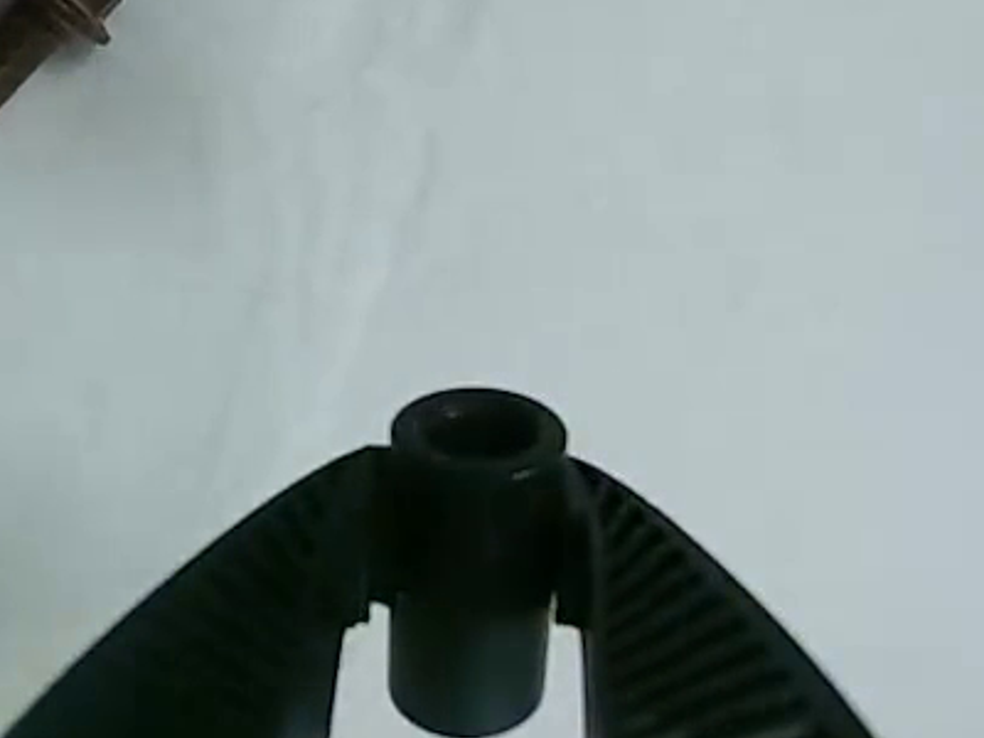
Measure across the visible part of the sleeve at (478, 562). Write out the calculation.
Physical size ≈ 4.2 cm
Opposite edges: (478, 389), (478, 736)
Size in the image = 736 - 389 = 347 px
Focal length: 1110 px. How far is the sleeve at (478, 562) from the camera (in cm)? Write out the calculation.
Distance = focal length · physical size / size in the image = 1110 · 4.2 / 347 = 13.4 cm
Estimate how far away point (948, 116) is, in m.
0.23
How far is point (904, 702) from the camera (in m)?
0.25
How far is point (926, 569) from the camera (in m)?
0.25
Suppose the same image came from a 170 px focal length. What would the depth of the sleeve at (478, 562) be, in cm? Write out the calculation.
Distance = focal length · physical size / size in the image = 170 · 4.2 / 347 = 2.1 cm
